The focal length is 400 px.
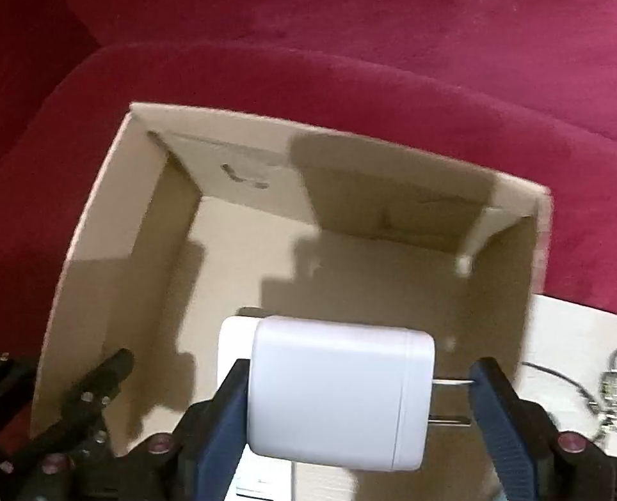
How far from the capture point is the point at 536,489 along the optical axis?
57mm

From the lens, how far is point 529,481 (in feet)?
0.198

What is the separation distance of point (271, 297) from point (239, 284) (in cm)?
2.5

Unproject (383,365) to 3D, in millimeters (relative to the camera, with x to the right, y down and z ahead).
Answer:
(19, 30, 98)

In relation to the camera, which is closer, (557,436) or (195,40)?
(557,436)

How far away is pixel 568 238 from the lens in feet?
0.814

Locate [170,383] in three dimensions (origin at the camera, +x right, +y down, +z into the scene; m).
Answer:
(-0.102, 0.093, 0.261)

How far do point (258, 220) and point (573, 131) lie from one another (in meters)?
0.278

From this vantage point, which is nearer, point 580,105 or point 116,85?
point 580,105

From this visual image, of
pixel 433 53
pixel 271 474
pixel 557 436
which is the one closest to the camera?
pixel 557 436

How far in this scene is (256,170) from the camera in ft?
0.742

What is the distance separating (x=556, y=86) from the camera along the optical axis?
262mm

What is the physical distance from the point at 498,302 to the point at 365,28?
9.96 inches

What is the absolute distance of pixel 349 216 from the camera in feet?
0.790

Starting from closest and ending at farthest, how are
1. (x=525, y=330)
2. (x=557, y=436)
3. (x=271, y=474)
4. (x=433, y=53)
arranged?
(x=557, y=436), (x=525, y=330), (x=271, y=474), (x=433, y=53)

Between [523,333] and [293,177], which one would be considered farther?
[293,177]

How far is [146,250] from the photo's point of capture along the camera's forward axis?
233 millimetres

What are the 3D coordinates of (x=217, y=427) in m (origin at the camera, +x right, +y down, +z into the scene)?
(-0.022, 0.041, 0.085)

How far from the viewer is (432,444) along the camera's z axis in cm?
22.5

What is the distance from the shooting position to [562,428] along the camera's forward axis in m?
0.210

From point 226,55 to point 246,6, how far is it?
5.7cm

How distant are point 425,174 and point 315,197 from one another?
0.272 feet

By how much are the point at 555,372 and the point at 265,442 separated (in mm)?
219
